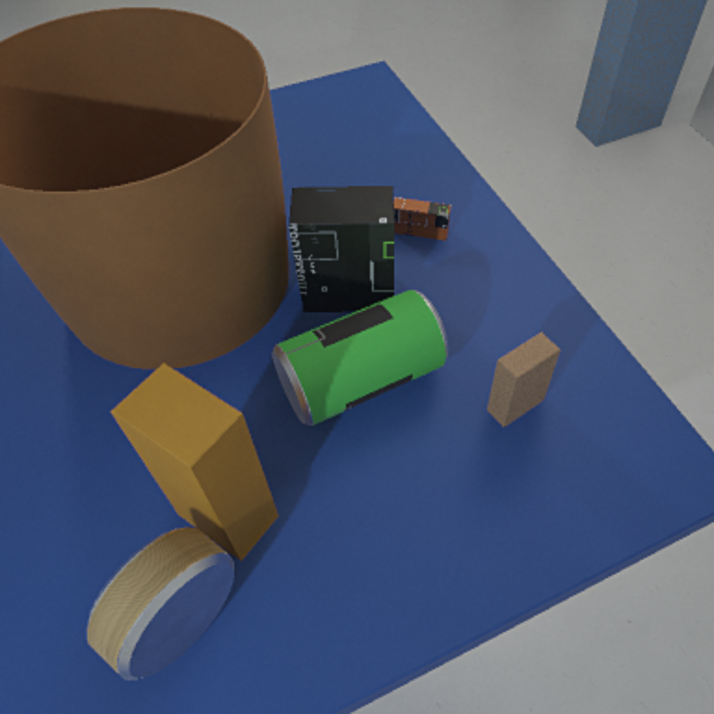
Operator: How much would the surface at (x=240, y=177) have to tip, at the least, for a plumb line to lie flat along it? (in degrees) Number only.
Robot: 1
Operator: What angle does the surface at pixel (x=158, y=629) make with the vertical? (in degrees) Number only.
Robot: 0
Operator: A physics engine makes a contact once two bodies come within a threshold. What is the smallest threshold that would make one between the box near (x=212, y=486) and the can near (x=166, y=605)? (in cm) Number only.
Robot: 0.7
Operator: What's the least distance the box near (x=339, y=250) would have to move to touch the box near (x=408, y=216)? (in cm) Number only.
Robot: 5.3
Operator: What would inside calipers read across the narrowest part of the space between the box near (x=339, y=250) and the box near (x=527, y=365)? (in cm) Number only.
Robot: 12.5
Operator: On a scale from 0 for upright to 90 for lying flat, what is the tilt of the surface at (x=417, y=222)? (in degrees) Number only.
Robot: 1
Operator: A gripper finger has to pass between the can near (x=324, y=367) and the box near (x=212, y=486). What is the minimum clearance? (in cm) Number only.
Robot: 6.0
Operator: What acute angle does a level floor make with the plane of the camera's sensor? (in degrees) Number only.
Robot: 36
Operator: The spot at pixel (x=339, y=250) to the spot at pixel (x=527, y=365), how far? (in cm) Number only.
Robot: 17.2
